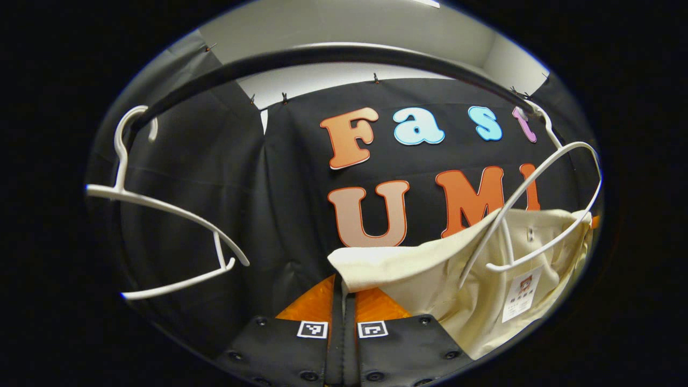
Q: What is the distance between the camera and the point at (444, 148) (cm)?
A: 62.0 cm
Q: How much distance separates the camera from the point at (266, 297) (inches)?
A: 19.9 in
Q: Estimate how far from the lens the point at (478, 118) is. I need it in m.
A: 0.580 m
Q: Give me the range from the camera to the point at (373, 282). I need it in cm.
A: 10.7 cm
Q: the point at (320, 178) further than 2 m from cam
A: no
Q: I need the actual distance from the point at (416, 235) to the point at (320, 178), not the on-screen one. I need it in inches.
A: 18.8 in
